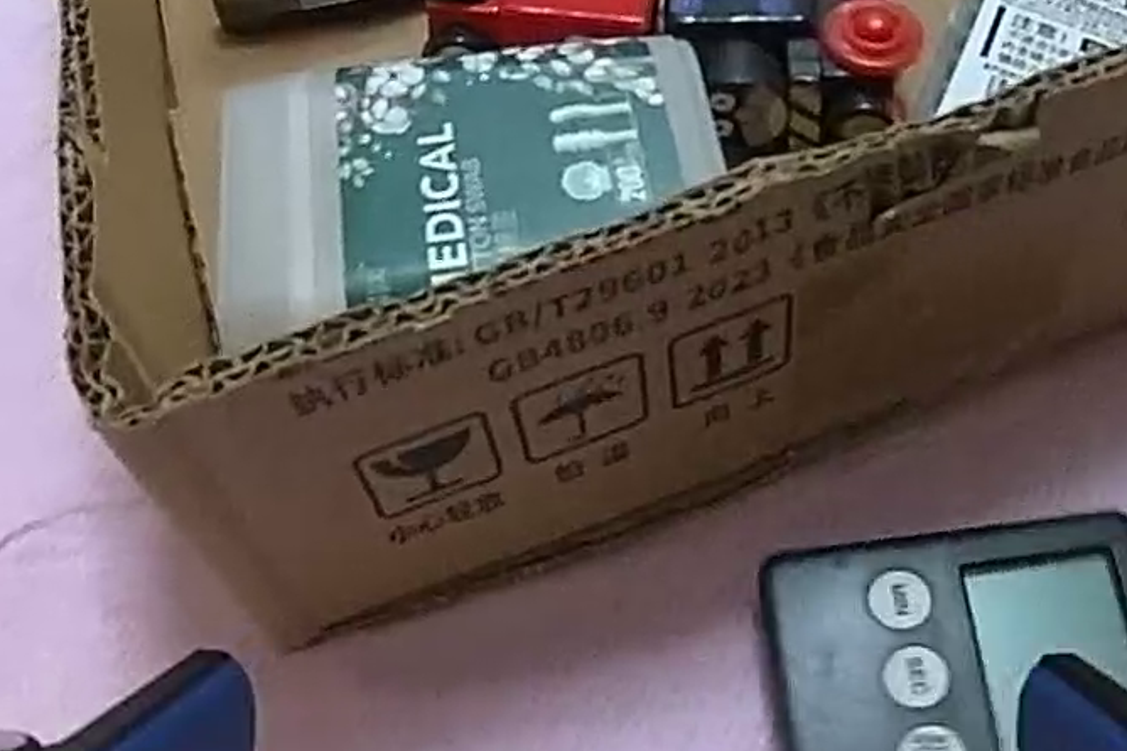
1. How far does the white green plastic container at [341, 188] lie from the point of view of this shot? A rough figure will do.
about 197 mm
